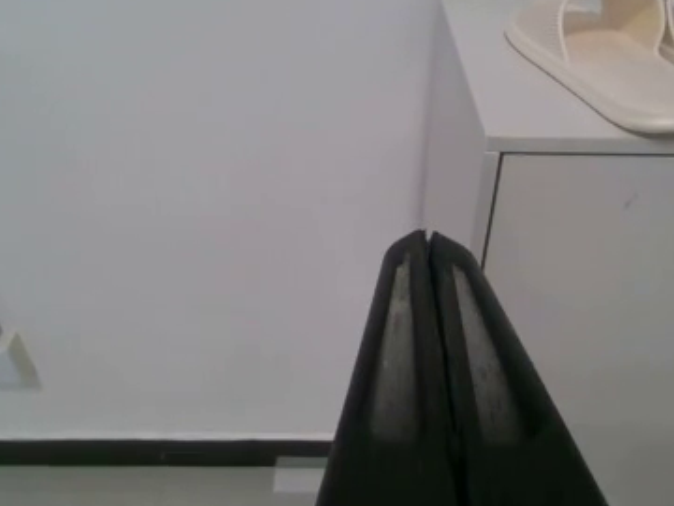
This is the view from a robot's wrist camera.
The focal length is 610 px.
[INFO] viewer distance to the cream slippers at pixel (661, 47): 35 centimeters.
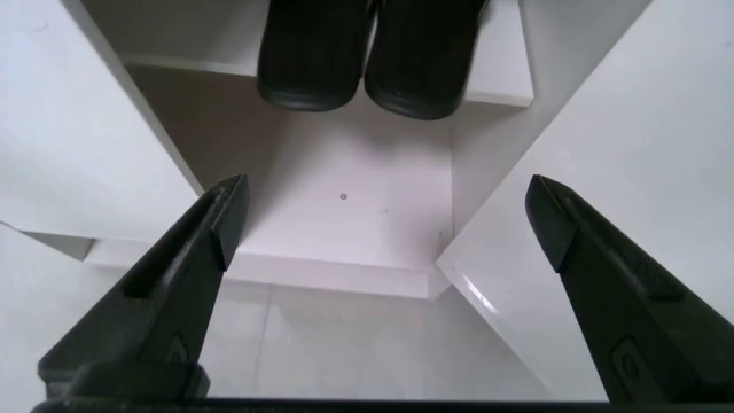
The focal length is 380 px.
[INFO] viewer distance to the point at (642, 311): 7 centimeters.
